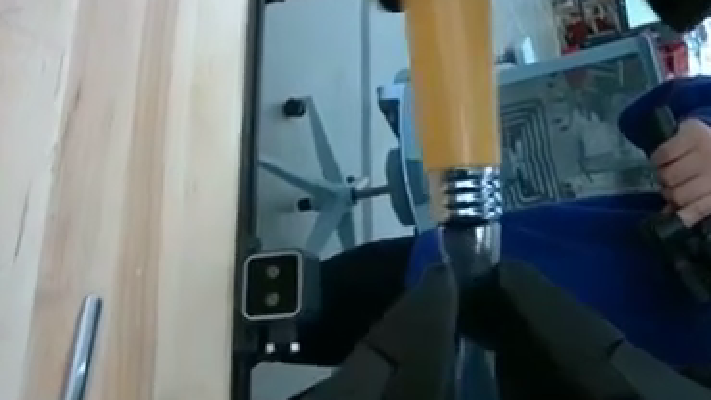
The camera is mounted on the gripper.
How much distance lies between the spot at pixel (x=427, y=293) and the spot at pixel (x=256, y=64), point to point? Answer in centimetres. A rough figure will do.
43
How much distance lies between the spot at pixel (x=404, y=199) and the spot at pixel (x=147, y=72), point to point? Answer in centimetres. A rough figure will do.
123
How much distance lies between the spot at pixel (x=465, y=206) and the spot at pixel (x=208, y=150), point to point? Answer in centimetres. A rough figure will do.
35
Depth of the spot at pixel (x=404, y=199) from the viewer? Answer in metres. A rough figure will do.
1.59
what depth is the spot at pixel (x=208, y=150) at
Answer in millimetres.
432
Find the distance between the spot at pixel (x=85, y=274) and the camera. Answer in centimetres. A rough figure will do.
34
